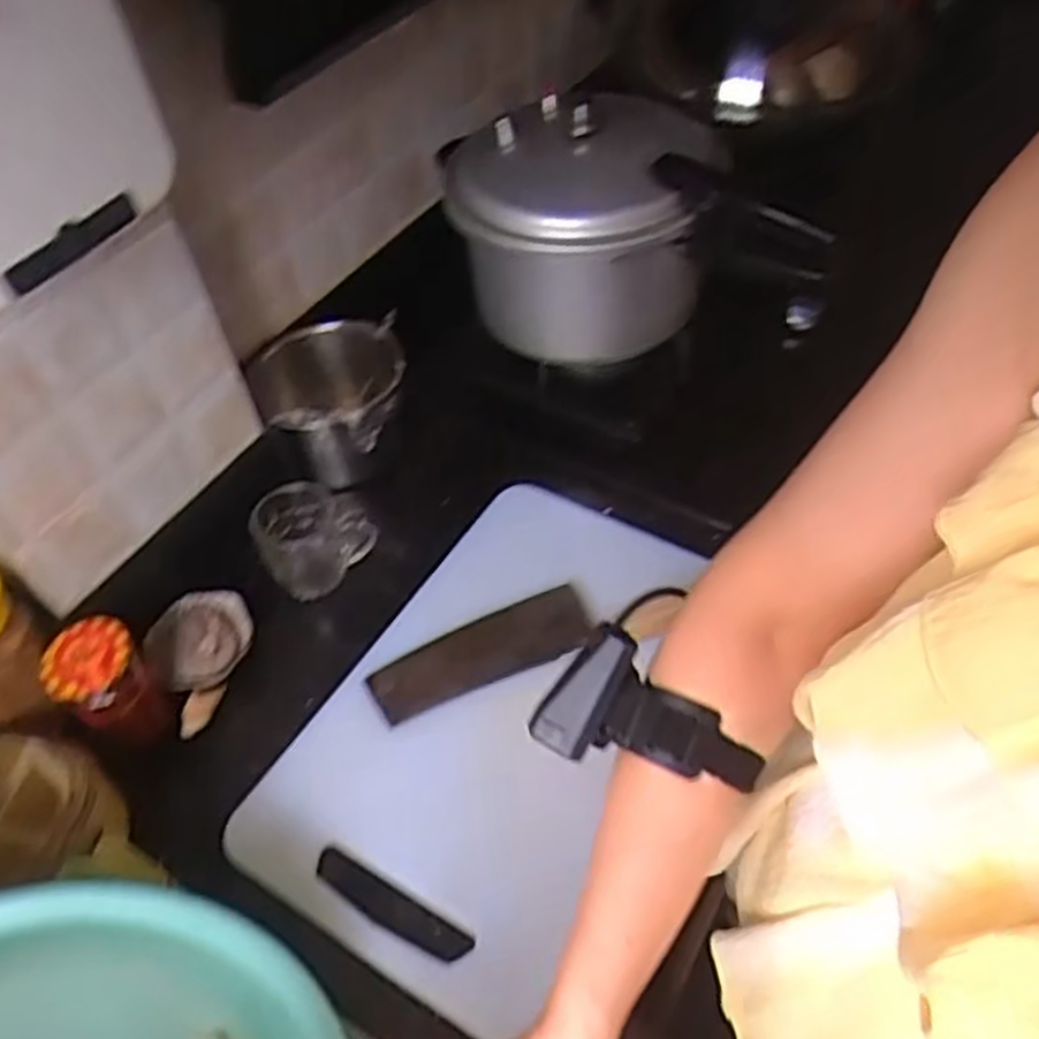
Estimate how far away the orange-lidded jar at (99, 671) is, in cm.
74.3
